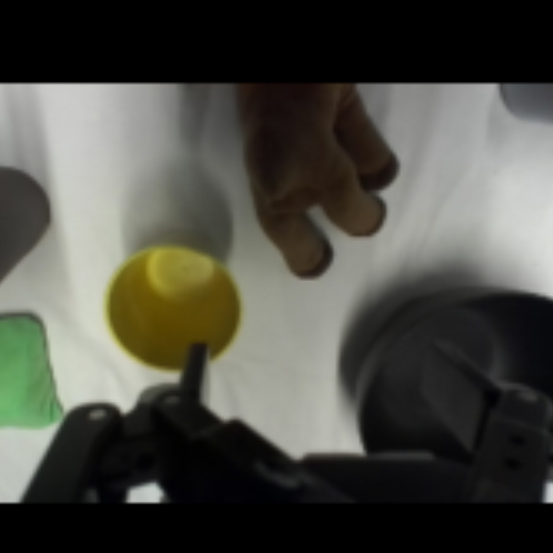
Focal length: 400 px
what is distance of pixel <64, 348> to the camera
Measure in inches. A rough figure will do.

12 in.

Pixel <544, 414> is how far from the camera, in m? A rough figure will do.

0.10 m.

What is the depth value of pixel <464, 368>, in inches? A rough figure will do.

5 in.

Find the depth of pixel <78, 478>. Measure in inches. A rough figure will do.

3 in.

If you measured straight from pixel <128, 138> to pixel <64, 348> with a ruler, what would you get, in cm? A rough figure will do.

17 cm.

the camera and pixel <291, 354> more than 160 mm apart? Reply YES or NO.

YES.

